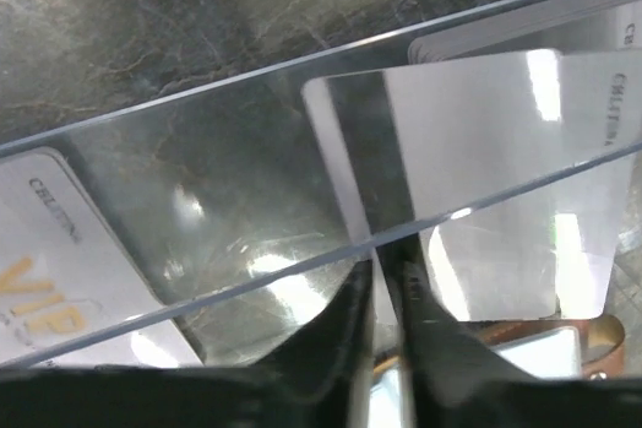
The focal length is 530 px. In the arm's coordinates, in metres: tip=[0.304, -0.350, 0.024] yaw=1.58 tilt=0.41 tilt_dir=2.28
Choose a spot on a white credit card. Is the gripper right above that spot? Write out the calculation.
White credit card: pixel (3, 275)
Going straight down, the gripper lands at: (370, 242)
Error right in the image ≈ -0.092 m
Error up in the image ≈ 0.015 m, ignoring height (the point only appears below the landing spot because of the viewpoint)
Image right, in the arm's axes = (cos(yaw), sin(yaw)) = (cos(1.58), sin(1.58)) = (-0.009, 1.000)
Image up, in the arm's axes = (-sin(yaw), cos(yaw)) = (-1.000, -0.009)
Move = error right · image right + error up · image up = -0.092 · (-0.009, 1.000) + 0.015 · (-1.000, -0.009) = (-0.014, -0.092) m
Target = tip + move = (0.304, -0.350) + (-0.014, -0.092) = (0.290, -0.442) m
Length of the move = √((-0.014)² + (-0.092)²) = 0.093 m
Lined up (within 0.02 m)? 0.093 ≥ 0.02, so no
